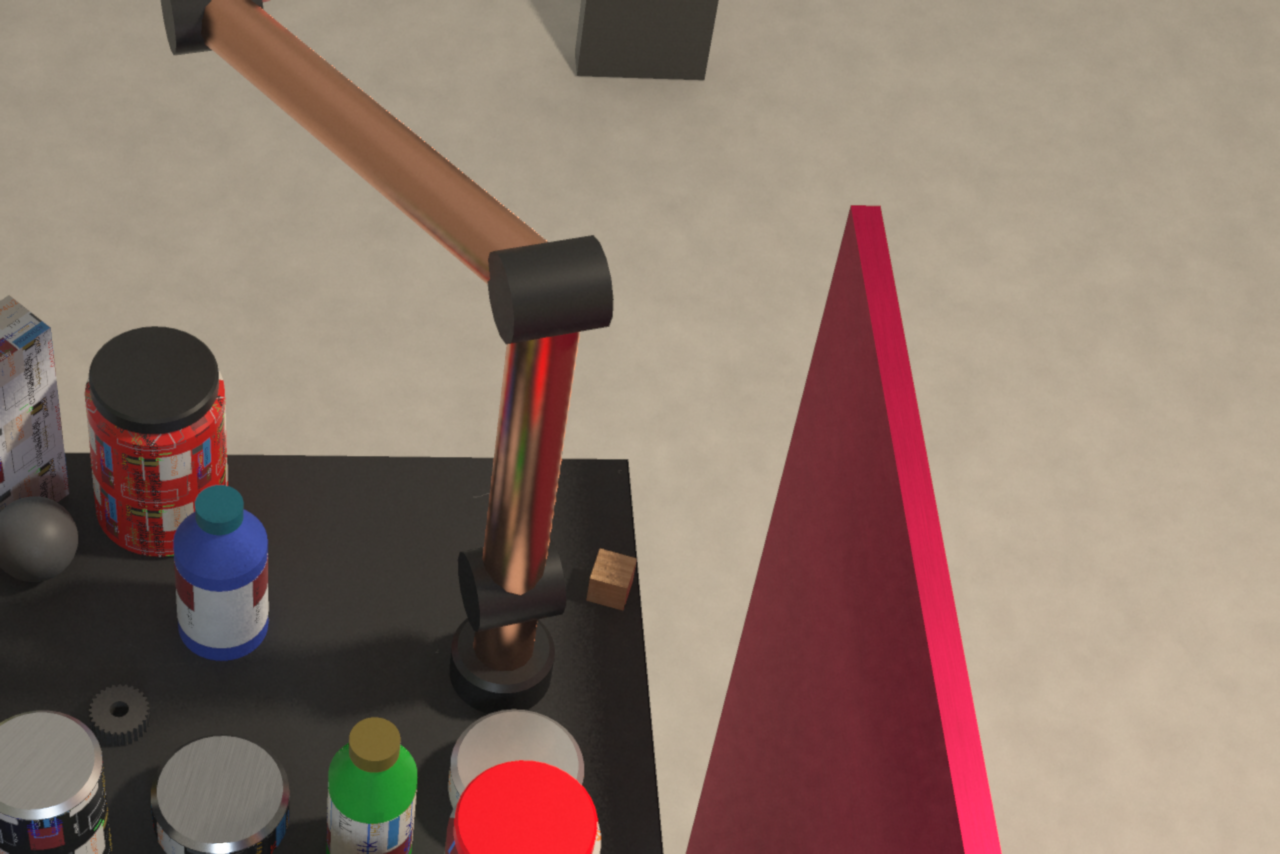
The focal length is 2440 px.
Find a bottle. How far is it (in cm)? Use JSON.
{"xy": [221, 576], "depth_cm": 154.3}
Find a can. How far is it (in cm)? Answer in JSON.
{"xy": [220, 798], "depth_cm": 150.9}
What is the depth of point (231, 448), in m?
2.637
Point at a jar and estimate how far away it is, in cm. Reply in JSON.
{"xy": [153, 434], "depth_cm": 155.8}
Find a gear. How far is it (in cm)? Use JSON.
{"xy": [119, 725], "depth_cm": 155.7}
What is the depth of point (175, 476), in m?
1.591
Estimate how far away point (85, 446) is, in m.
2.616
